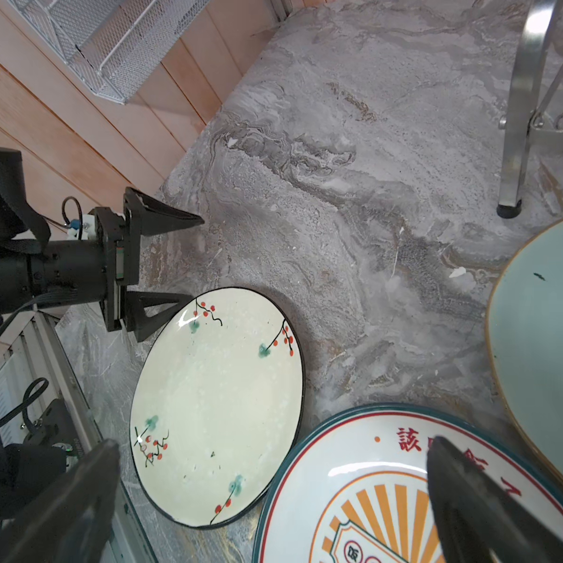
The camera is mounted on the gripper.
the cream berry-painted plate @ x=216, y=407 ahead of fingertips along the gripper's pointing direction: 6 inches.
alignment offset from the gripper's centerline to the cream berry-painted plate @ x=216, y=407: Left: 2 inches / down: 6 inches.
